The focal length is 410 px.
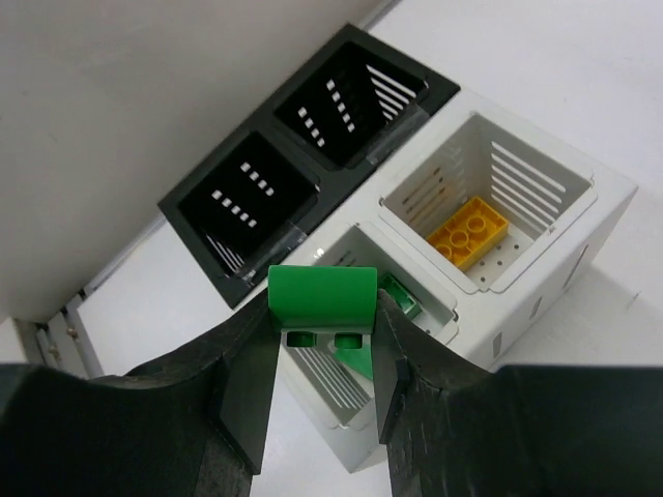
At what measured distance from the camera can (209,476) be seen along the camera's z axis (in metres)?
0.074

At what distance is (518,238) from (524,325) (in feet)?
0.236

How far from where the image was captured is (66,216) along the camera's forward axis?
43.1 cm

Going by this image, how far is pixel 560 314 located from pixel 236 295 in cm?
22.8

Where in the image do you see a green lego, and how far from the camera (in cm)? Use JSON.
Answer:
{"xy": [321, 297], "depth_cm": 12.0}

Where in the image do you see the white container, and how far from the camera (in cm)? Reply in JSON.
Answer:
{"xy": [611, 197], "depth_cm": 18.7}

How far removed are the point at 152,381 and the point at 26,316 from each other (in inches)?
21.13

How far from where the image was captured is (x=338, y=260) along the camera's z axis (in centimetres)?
23.8

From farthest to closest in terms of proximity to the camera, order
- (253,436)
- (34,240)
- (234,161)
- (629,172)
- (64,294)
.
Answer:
(64,294) > (34,240) > (629,172) > (234,161) > (253,436)

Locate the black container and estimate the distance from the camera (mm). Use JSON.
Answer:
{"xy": [186, 212], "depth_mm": 279}

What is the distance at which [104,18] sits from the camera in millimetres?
345

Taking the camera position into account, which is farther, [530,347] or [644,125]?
[644,125]

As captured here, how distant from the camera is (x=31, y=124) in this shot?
359 mm

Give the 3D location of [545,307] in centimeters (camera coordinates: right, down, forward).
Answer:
(13.3, 4.0, 26.3)

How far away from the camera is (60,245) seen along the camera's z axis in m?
0.446

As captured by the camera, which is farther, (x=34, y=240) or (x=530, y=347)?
(x=34, y=240)

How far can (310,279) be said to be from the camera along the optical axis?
12.3cm

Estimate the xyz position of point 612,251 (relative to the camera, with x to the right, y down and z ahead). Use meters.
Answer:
(0.201, 0.004, 0.296)

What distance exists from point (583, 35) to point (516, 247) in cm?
23.0

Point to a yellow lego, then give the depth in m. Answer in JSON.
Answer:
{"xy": [468, 233], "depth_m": 0.292}

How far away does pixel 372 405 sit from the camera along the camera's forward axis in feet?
0.613
